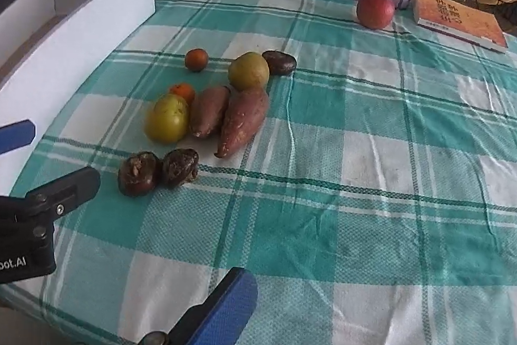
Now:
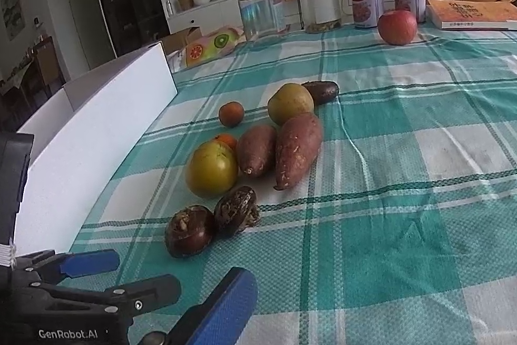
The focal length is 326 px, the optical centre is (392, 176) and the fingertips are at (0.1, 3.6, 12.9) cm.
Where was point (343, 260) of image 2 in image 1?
[253, 233]
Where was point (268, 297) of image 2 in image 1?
[191, 249]
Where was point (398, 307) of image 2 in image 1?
[284, 283]
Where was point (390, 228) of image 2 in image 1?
[295, 217]
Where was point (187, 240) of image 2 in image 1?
[137, 185]
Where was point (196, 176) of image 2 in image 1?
[152, 125]
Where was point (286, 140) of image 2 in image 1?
[235, 114]
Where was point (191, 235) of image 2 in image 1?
[140, 181]
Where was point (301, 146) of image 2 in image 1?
[245, 122]
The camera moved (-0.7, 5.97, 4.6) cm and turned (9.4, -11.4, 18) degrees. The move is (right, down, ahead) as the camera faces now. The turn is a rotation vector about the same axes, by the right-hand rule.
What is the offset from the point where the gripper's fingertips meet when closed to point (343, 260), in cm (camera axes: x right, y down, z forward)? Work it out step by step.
Match in image 1: (253, 233)
Lens distortion: too large to triangulate
Depth by eye ≈ 21.0 cm
Right of the camera ≈ -3.2 cm
Down from the camera ≈ 5.6 cm
From the fingertips = (right, down, depth) - fingertips = (-3.2, 5.6, 21.0) - (0.1, 3.6, 12.9) = (-3.3, 2.0, 8.1) cm
Would the fingertips close on that exact spot? no
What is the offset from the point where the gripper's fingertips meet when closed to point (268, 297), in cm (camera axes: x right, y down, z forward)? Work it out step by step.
Match in image 1: (191, 249)
Lens distortion: too large to triangulate
Depth by eye ≈ 18.8 cm
Right of the camera ≈ -8.0 cm
Down from the camera ≈ 7.8 cm
From the fingertips = (right, down, depth) - fingertips = (-8.0, 7.8, 18.8) - (0.1, 3.6, 12.9) = (-8.1, 4.2, 5.9) cm
Would the fingertips close on that exact spot? no
